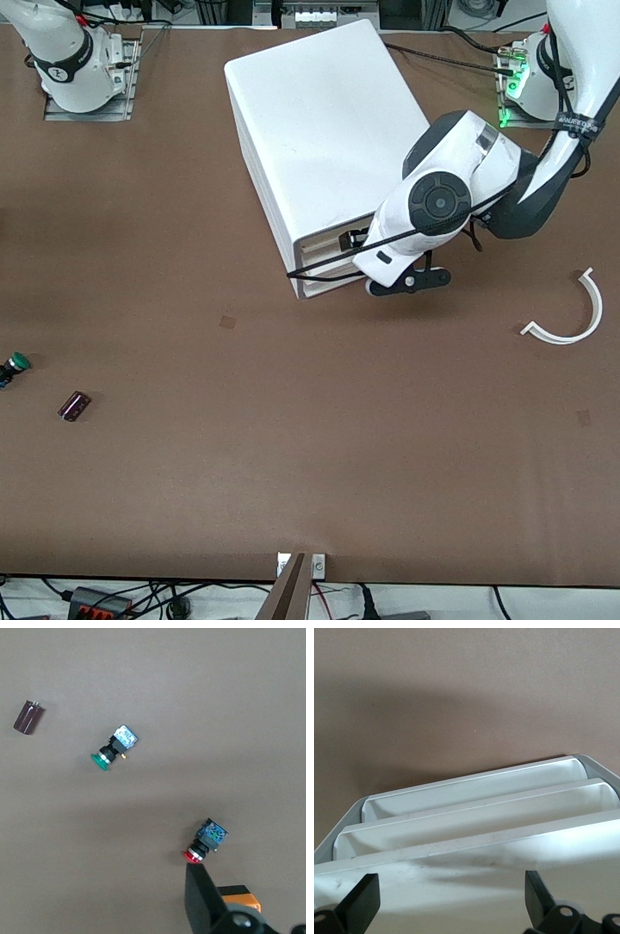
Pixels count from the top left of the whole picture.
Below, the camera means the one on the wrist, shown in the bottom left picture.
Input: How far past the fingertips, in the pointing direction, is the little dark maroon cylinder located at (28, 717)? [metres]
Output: 0.403 m forward.
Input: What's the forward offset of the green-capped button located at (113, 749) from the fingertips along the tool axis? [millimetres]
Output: Around 398 mm forward.
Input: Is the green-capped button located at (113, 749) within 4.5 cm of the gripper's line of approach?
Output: Yes
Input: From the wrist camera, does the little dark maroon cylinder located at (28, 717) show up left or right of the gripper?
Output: Left, I think.
